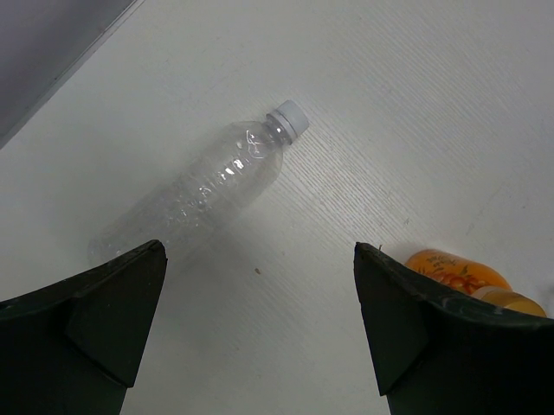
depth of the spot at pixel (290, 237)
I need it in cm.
32.6
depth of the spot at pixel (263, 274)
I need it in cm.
32.7
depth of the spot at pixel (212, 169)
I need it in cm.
31.9
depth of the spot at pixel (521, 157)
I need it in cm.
33.1
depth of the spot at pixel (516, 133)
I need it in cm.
32.9
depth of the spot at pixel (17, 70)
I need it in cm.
30.6
